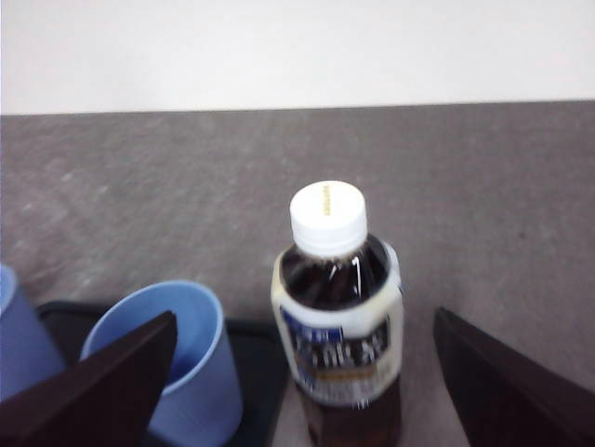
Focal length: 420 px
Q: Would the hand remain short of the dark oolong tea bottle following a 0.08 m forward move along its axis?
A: no
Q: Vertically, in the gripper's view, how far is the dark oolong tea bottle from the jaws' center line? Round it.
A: 0.03 m down
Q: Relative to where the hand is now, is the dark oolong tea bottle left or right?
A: right
